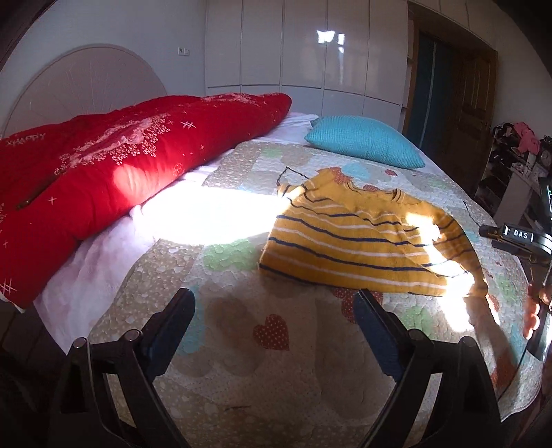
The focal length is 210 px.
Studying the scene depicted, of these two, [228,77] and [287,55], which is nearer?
[287,55]

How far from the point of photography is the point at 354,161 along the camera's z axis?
613mm

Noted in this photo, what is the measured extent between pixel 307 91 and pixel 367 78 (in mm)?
642

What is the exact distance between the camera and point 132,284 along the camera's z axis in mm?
251

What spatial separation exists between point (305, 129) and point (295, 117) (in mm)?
243

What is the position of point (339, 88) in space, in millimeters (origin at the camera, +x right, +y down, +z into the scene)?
(650, -1400, 1676)

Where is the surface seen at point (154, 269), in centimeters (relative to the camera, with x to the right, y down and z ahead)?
(-17.7, 5.8, 27.5)

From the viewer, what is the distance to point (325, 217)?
0.325m

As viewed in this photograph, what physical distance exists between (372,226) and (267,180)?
296 millimetres

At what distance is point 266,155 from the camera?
61.6cm

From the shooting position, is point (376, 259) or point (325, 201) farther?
point (325, 201)

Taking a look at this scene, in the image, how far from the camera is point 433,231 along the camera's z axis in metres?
0.326

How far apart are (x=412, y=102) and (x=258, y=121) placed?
2.592 metres

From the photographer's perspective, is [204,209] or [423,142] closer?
[204,209]

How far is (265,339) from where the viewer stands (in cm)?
21.0

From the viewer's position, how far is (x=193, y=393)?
0.154 m

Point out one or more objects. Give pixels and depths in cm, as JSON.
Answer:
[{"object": "patchwork quilt", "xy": [242, 345], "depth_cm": 20.2}, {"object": "teal pillow", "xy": [366, 141], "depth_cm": 60.9}, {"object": "red quilted duvet", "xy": [114, 172], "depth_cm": 32.3}]

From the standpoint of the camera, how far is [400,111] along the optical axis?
166.9 centimetres
